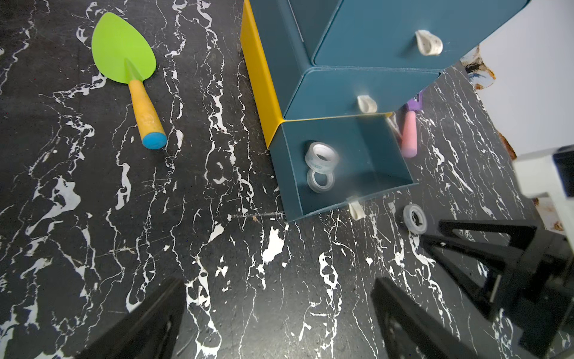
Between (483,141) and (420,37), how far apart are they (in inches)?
19.70

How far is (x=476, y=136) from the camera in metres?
0.488

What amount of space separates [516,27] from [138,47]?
35.03 inches

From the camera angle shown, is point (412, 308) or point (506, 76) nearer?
point (412, 308)

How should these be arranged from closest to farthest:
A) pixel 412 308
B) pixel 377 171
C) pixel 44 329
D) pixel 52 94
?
pixel 412 308 < pixel 44 329 < pixel 52 94 < pixel 377 171

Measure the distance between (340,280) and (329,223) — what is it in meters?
0.072

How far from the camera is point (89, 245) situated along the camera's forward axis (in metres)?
0.206

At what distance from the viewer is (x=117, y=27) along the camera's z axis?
281 mm

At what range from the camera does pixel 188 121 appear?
28.2cm

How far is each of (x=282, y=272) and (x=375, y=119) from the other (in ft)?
0.868

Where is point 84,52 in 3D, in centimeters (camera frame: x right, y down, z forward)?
(-26.5, -15.6, 27.0)

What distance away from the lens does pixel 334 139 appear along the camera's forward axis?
341mm

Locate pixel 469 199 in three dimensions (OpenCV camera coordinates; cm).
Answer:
(37.9, 4.6, 40.2)

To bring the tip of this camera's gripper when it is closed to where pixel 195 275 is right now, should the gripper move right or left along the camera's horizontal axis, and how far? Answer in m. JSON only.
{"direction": "left", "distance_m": 0.095}

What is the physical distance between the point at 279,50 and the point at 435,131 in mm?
416

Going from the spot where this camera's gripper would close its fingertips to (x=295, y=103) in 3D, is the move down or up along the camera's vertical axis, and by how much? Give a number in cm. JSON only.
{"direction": "up", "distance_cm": 12.0}

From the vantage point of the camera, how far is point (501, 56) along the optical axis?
1.845 ft

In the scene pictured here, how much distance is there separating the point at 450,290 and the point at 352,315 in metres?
0.186

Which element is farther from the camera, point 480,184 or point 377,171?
point 480,184

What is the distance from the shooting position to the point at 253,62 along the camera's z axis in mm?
298

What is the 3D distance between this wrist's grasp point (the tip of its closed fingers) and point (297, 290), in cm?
17.8

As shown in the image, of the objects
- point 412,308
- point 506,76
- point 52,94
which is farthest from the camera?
point 506,76

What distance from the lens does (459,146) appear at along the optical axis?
17.83 inches

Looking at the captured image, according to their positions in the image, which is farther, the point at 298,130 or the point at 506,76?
the point at 506,76

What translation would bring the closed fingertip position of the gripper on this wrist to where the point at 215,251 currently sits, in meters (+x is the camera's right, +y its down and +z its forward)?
(-0.078, 0.034, 0.143)

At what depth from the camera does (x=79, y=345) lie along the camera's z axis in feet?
0.595

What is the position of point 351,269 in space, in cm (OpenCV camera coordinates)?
(9.8, 12.3, 28.0)
